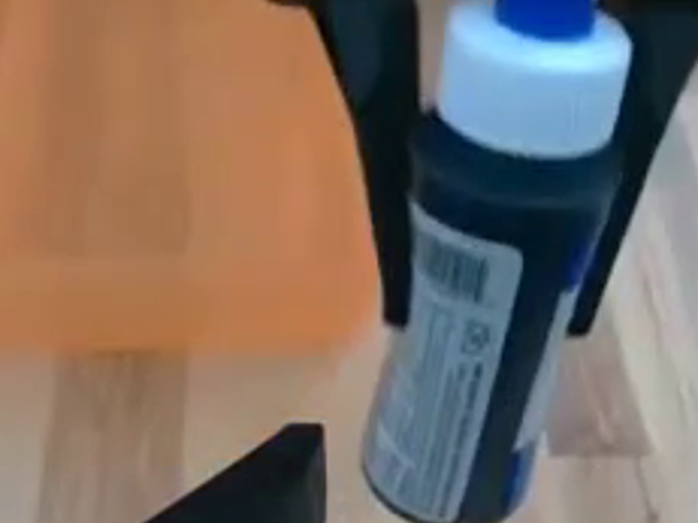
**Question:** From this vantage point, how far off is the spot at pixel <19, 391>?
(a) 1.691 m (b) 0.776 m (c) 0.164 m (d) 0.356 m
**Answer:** (d) 0.356 m

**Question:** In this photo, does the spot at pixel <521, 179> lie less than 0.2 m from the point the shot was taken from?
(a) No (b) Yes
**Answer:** (b) Yes

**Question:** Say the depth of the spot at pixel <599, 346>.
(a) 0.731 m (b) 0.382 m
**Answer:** (b) 0.382 m

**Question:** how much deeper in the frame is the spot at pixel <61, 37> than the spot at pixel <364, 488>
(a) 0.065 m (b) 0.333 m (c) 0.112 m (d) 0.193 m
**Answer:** (c) 0.112 m

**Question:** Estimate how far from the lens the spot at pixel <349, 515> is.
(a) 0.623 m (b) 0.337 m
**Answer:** (b) 0.337 m

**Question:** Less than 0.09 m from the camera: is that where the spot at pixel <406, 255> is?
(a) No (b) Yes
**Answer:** (a) No

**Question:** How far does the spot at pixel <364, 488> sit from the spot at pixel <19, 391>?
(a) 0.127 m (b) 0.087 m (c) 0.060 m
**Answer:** (a) 0.127 m

